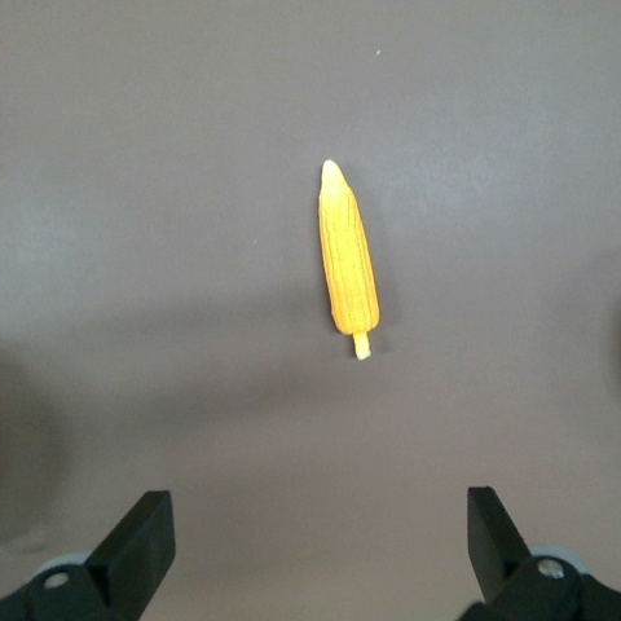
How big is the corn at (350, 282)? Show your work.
True size ≈ 21.7 cm
Endpoints: (328, 159), (364, 359)
Apparent size = √((364 - 328)² + (359 - 159)²) = 203 px
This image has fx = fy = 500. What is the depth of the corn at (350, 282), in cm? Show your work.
Distance = focal length · true size / apparent size = 500 · 21.7 / 203 = 53.4 cm
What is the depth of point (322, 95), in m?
0.523
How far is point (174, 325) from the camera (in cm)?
56.6
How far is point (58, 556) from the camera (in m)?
0.616
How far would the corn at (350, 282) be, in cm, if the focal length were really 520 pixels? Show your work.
Distance = focal length · true size / apparent size = 520 · 21.7 / 203 = 55.6 cm
